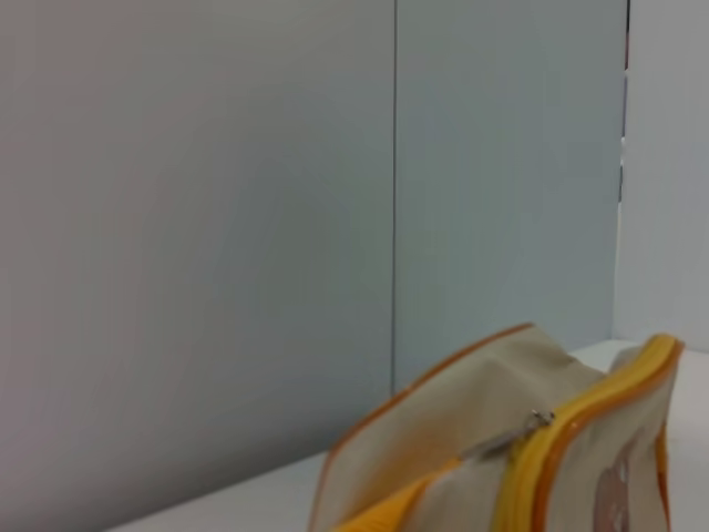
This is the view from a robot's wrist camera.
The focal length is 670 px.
Q: Identify the one closer to the camera: the spot at (167,244) or the spot at (563,133).
A: The spot at (167,244), it seems.
Q: distance the spot at (157,436) and the spot at (167,244)
A: Just about 13.2 cm.
Q: Which has the larger depth value, the spot at (157,436) or the spot at (528,39)?
A: I think the spot at (528,39).
